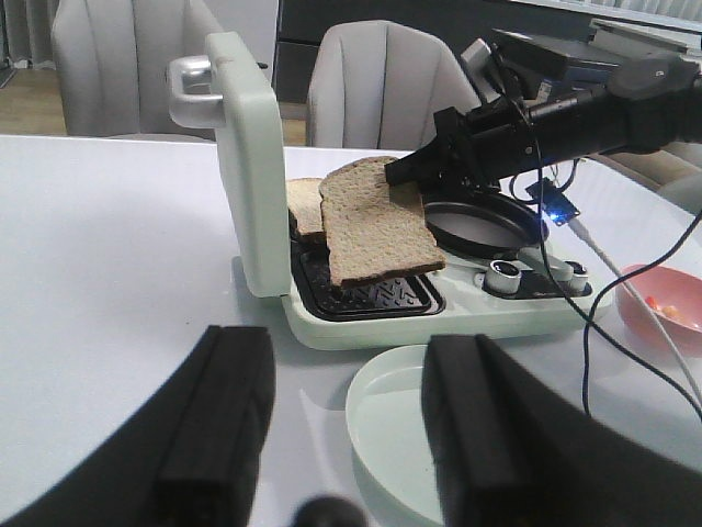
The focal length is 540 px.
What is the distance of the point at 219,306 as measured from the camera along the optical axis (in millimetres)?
533

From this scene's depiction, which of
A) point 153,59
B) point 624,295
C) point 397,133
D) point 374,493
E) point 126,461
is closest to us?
point 126,461

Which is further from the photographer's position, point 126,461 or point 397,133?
point 397,133

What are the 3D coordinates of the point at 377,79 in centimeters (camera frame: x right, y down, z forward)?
(7.0, -43.0, 145.5)

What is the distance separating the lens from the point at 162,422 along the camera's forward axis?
80mm

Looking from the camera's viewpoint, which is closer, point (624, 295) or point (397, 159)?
point (397, 159)

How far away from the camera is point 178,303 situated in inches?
20.84

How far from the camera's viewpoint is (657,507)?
6.0cm

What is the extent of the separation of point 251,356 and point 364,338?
37.2 centimetres

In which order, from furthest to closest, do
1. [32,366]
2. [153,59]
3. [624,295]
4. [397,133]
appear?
[153,59] > [397,133] > [624,295] > [32,366]

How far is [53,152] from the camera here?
2.565 feet

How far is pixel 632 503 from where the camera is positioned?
0.199 ft

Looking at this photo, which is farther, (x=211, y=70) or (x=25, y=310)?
(x=25, y=310)

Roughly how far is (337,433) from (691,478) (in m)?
0.379

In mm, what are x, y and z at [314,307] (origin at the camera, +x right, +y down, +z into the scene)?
(-32, 59, 459)

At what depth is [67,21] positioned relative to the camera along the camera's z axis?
1399 millimetres

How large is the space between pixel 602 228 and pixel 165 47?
1325mm

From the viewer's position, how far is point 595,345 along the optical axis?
0.586 m

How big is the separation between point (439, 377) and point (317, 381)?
1.240ft

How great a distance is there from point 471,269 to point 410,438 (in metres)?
0.202

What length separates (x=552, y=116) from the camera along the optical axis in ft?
1.435

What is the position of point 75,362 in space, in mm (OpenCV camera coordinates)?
(-226, 101, 443)

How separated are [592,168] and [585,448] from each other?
117.6 centimetres
